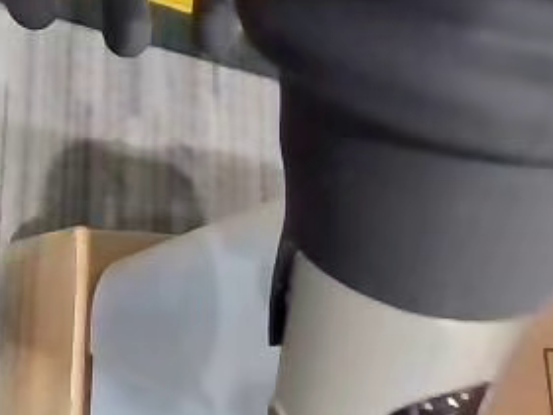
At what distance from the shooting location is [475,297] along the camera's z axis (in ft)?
0.233

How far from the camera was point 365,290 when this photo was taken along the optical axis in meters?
0.074

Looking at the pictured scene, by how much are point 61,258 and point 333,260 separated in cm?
58.0

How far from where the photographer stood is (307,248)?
79mm

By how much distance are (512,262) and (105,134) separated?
24.62 inches

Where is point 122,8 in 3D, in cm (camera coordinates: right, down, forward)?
(-4.9, -6.3, 18.1)

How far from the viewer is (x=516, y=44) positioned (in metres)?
0.053

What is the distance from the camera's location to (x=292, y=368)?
0.302 ft

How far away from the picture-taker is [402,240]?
0.068m

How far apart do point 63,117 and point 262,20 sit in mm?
609

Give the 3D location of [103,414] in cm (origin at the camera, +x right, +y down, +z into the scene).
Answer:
(-14.6, 16.9, 51.6)

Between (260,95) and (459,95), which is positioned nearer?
(459,95)

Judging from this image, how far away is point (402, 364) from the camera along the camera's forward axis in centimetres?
7.8

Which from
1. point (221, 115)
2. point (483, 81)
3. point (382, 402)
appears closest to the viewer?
point (483, 81)

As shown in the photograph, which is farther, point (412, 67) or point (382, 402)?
point (382, 402)

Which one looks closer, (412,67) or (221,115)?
(412,67)

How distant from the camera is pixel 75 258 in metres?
0.583

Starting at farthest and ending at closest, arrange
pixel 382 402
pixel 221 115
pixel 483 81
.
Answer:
pixel 221 115
pixel 382 402
pixel 483 81

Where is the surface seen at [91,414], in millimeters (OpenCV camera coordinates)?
(-164, 179, 544)

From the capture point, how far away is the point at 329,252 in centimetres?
7.5

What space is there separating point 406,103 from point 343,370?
4.1 centimetres
